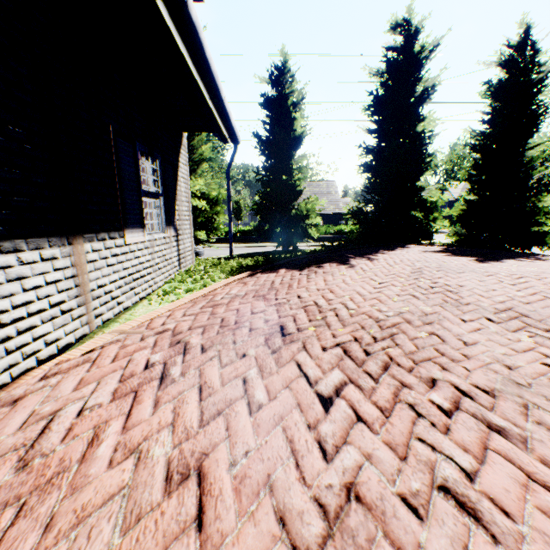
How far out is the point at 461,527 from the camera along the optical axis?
3.98 ft

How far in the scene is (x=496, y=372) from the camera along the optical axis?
2328mm

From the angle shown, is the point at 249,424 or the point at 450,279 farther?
the point at 450,279

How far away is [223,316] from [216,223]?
1210cm

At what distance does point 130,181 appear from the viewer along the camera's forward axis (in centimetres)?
425

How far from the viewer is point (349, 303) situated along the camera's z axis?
159 inches

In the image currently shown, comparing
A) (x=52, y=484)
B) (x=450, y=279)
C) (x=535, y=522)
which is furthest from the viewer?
(x=450, y=279)

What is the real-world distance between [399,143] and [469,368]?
547 inches

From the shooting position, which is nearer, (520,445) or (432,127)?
(520,445)

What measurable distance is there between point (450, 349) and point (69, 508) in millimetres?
3076

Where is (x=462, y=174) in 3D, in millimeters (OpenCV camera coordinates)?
(9719, -5227, 14234)

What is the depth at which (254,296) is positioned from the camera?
4516mm

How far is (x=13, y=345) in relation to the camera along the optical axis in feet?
7.55

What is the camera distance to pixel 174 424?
185 cm

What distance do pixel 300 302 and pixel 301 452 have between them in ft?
8.76

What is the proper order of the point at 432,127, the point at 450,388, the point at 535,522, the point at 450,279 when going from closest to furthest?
the point at 535,522 → the point at 450,388 → the point at 450,279 → the point at 432,127

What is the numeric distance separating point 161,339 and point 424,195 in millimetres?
14427

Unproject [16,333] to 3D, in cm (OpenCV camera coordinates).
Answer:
(-219, 49, 233)

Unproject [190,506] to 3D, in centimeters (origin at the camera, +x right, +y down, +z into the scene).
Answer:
(-41, 112, 133)

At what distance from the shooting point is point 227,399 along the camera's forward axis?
209 cm

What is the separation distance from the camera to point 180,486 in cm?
142

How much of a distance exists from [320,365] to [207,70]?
3.94 metres
